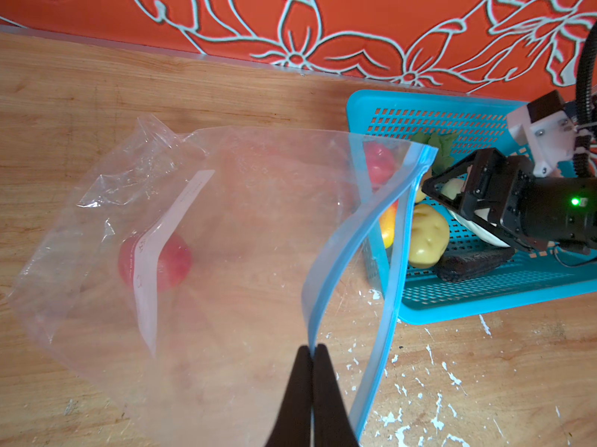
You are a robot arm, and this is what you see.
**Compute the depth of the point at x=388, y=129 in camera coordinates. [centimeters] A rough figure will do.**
36 cm

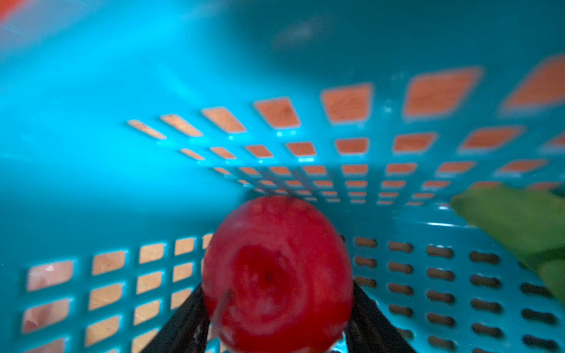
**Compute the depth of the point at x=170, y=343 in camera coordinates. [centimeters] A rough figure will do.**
6 cm

